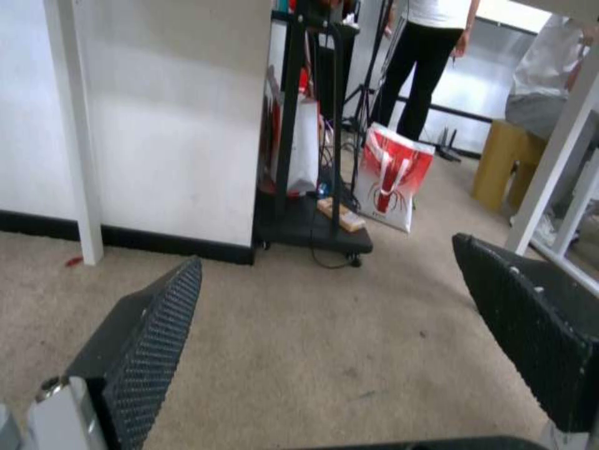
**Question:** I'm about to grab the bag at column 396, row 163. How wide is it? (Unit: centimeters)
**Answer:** 26.7 cm.

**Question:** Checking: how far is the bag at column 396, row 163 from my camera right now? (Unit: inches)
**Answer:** 50.8 in.

